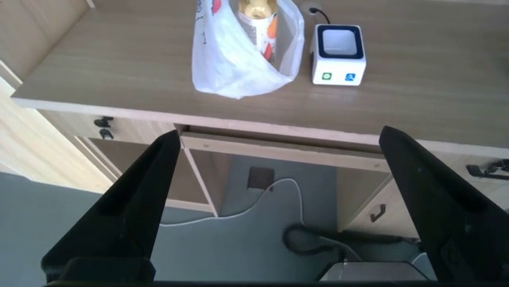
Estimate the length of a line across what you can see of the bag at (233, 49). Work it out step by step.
Physical span ≈ 20.8 cm
Edges: (192, 49), (302, 49)
Span in pixels = 302 − 192 = 110 px
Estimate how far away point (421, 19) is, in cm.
66.6
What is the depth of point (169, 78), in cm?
55.2
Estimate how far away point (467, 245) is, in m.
0.077
